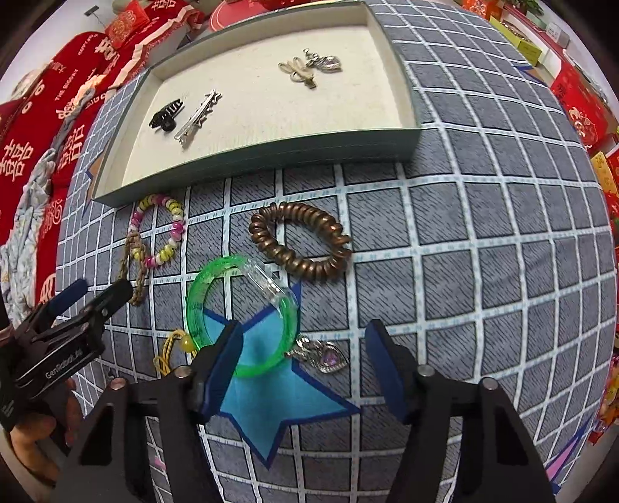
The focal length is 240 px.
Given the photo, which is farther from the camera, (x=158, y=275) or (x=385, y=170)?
(x=158, y=275)

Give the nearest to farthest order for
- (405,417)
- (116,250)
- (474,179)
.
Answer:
1. (405,417)
2. (474,179)
3. (116,250)

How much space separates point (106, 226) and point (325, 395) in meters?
0.27

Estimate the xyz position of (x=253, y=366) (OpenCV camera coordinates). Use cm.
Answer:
(-3.0, 6.2, 13.5)

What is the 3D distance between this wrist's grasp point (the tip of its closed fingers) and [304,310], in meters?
0.01

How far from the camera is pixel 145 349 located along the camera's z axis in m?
0.16

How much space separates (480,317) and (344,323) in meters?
0.08

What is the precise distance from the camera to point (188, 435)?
4.7 centimetres

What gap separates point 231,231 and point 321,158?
75mm

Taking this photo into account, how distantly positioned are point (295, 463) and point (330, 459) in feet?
0.09

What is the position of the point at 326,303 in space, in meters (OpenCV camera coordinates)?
(0.013, 0.022, 0.134)

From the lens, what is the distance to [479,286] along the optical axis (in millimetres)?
112

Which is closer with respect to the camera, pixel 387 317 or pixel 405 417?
pixel 405 417

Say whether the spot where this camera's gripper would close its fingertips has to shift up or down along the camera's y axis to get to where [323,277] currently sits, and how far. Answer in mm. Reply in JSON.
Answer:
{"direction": "up", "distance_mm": 29}

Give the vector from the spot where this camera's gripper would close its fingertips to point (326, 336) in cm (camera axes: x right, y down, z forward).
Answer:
(1.2, 0.4, 0.2)

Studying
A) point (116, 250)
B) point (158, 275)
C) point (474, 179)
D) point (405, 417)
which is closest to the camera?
point (405, 417)

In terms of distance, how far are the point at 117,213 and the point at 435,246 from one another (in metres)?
0.29

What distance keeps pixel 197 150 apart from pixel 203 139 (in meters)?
0.01

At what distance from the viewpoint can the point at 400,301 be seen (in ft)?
0.41

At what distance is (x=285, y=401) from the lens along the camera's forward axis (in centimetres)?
13.2

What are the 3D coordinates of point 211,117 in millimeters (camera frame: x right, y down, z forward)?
(-81, -130, 171)

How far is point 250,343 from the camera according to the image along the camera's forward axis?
0.14 meters

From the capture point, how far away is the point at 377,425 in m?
0.12

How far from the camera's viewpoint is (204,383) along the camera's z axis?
7.0cm

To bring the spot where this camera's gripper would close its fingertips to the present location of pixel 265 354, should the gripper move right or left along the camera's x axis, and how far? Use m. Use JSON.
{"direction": "left", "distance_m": 0.024}

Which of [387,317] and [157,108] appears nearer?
[387,317]

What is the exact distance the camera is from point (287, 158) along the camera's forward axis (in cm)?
13.5
